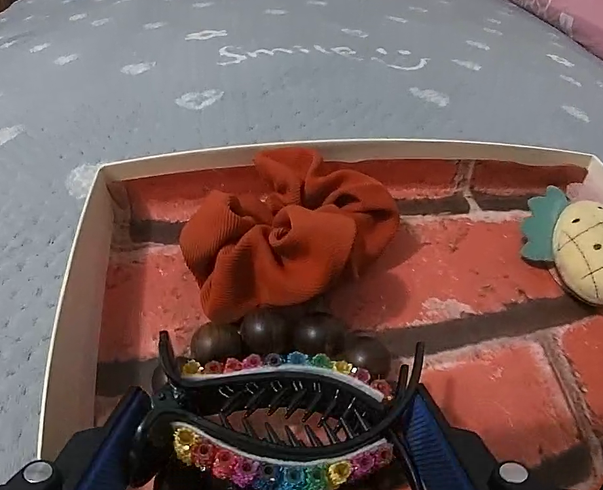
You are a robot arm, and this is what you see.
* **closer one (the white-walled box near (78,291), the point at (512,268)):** the white-walled box near (78,291)
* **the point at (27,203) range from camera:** 0.22 m
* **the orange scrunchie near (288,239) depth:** 0.14 m
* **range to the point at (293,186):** 0.18 m
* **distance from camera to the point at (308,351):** 0.14 m
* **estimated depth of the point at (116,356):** 0.15 m
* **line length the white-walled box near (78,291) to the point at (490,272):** 0.19 m
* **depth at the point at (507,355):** 0.16 m
